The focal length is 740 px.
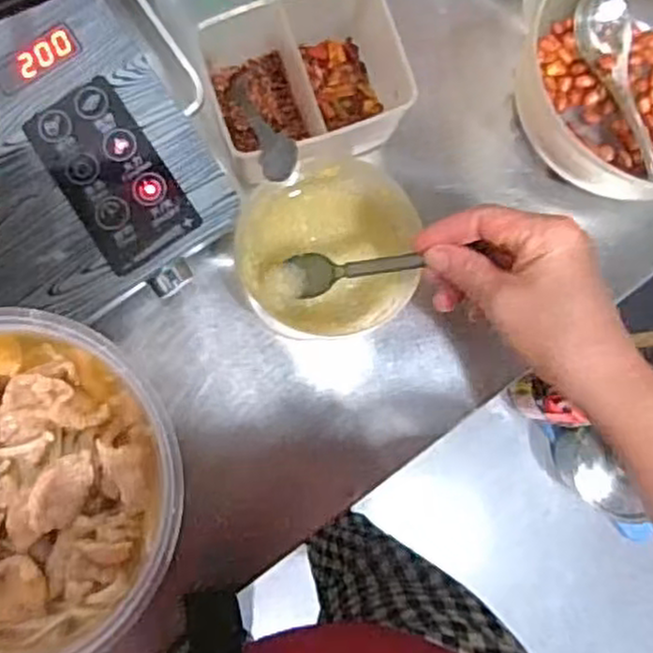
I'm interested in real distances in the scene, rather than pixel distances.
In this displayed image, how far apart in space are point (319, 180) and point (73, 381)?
23.7cm

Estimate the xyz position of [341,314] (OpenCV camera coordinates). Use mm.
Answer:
(7, -10, 481)

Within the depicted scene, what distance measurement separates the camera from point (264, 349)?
489 millimetres

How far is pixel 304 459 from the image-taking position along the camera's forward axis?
48.9 centimetres

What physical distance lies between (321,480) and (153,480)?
199 millimetres

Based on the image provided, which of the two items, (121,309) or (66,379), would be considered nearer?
(66,379)

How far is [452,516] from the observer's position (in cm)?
145.2

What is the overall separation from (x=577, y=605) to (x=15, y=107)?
1.25 metres

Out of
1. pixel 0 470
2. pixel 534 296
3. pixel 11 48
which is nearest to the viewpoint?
pixel 0 470

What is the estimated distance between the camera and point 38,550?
0.985 ft

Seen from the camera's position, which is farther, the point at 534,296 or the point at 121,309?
the point at 121,309

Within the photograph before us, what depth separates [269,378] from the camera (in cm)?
48.7

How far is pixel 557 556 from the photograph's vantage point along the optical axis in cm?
135.7

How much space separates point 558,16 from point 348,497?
0.35 m

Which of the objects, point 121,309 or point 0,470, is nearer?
point 0,470

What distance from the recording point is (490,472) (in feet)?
4.62

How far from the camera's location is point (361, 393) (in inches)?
19.24

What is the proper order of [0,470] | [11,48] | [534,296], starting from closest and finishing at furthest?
[0,470], [534,296], [11,48]

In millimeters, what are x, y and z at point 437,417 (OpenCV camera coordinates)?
(69, 57, 493)

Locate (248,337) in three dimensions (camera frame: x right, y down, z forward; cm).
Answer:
(-5.4, 0.6, 48.9)

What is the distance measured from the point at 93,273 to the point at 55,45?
146 millimetres

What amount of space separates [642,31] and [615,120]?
0.07 meters

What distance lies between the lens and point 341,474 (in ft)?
1.61
